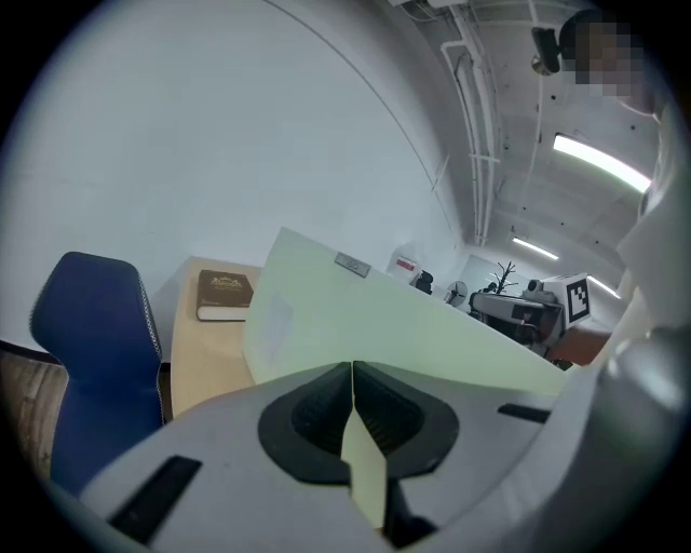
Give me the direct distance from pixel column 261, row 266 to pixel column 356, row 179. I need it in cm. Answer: 82.8
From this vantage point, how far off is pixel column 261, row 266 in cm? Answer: 84.4
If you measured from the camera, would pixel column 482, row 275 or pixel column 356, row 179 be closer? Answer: pixel column 356, row 179
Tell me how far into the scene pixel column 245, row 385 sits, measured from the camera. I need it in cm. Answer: 23.4
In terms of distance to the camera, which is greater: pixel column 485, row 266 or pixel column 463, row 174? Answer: pixel column 485, row 266
